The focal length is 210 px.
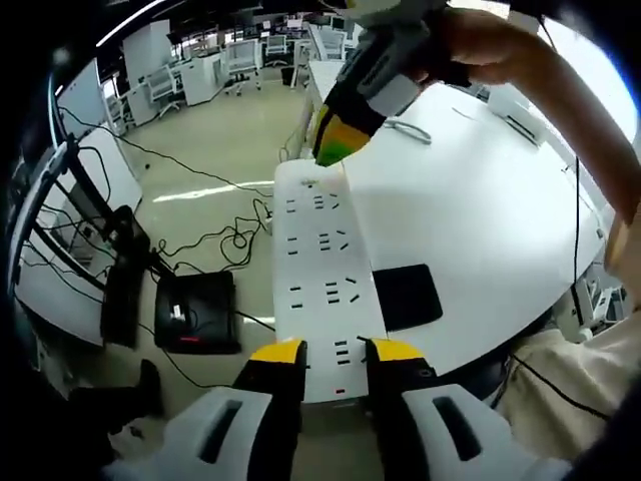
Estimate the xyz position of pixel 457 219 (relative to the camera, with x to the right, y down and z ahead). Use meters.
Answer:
(0.145, -0.026, 0.213)

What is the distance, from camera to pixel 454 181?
0.254 meters

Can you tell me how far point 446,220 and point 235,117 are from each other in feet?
7.897

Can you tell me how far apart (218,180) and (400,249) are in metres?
1.426

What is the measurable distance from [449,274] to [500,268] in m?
0.084

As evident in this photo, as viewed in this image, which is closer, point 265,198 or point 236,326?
point 236,326

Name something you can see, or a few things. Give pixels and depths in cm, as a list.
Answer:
- white table (481, 220): 21.8 cm
- long white power strip (326, 271): 15.0 cm

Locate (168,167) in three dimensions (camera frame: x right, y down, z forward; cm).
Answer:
(-143.0, -65.3, 133.1)

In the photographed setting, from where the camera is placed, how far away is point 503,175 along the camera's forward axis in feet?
1.005

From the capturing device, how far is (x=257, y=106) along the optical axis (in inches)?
78.60

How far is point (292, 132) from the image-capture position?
1.638m

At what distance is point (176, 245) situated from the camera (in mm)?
959

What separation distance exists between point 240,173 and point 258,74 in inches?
97.43

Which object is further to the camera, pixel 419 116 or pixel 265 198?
pixel 265 198

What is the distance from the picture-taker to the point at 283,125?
1.718 metres

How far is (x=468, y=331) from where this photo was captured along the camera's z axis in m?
0.143

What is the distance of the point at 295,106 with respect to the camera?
2.008 m

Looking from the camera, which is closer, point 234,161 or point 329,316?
point 329,316
